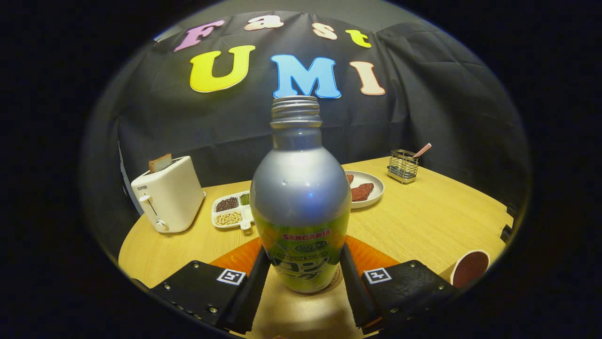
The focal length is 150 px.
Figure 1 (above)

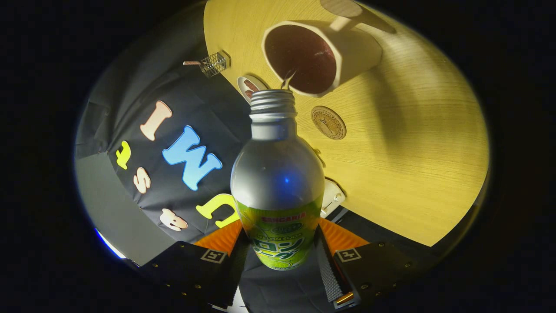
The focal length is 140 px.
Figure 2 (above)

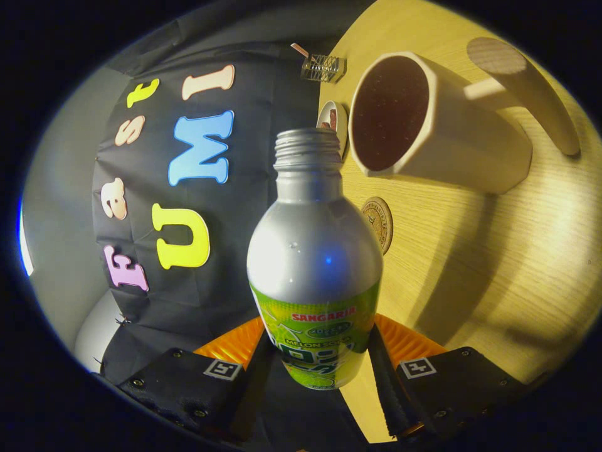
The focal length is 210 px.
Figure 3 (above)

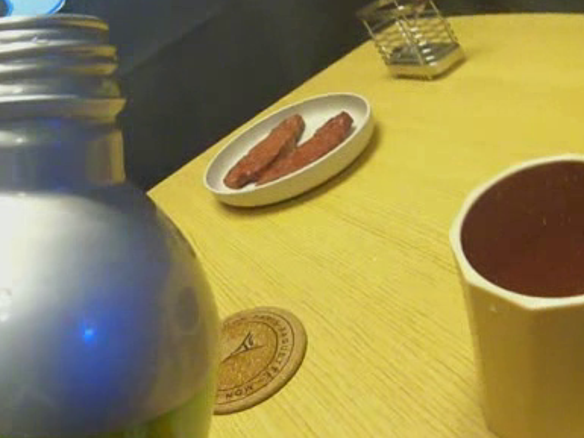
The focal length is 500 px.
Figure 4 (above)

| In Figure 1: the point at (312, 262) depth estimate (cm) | 9.1 |
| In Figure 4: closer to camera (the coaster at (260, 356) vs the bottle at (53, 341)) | bottle |
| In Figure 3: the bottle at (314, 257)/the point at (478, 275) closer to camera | bottle at (314, 257) |
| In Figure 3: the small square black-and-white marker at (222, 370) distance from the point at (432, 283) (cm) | 22.6 |
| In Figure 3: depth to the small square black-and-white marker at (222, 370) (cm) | 6.3 |
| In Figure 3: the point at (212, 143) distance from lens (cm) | 71.0 |
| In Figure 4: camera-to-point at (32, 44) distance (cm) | 6.8 |
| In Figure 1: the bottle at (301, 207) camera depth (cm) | 7.3 |
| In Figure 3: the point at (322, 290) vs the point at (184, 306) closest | point at (322, 290) |
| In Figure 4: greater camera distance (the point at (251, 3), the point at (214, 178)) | point at (251, 3) |
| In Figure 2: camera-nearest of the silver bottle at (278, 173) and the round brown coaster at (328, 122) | silver bottle |
